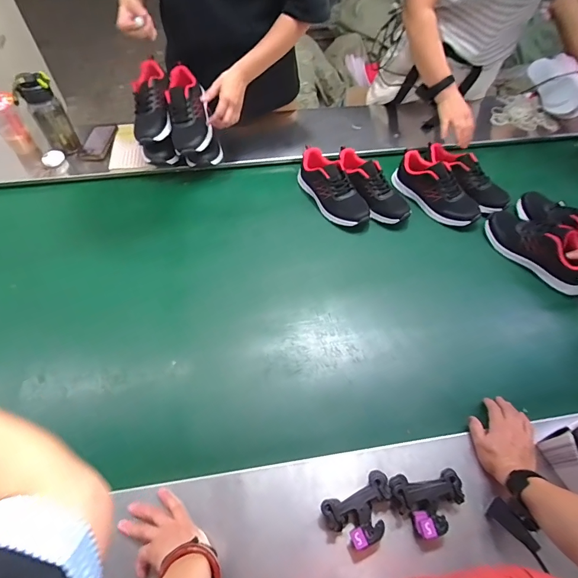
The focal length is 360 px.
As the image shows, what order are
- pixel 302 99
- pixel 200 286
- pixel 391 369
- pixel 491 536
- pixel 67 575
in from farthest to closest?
1. pixel 302 99
2. pixel 200 286
3. pixel 391 369
4. pixel 491 536
5. pixel 67 575

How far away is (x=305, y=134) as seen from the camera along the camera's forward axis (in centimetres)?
115.9

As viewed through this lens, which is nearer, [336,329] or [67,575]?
[67,575]

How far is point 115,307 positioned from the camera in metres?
0.830

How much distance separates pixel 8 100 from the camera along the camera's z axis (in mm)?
919

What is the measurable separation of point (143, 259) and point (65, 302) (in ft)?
0.620

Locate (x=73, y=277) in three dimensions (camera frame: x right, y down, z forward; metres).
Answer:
(-0.488, -0.026, 0.827)

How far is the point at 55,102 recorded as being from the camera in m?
0.943

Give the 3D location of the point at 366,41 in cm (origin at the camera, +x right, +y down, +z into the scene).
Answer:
(51.9, -164.9, 243.1)

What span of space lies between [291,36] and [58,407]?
960 mm

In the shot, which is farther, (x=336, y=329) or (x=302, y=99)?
(x=302, y=99)

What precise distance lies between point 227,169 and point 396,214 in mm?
481

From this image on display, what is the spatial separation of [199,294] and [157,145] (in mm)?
428

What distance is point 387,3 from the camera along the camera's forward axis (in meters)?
2.307

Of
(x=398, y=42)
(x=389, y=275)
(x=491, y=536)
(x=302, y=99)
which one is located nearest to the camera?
(x=491, y=536)

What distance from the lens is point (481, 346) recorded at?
2.951 feet

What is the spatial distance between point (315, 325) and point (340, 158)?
47.9 centimetres

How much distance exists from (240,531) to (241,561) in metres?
0.037

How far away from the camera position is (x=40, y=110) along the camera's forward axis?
0.918 metres

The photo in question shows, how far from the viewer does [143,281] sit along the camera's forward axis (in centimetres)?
84.7

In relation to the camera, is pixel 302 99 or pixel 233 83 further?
pixel 302 99

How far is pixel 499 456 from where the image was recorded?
56.6 centimetres

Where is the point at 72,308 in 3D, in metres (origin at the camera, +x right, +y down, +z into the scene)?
(-0.479, 0.044, 0.806)
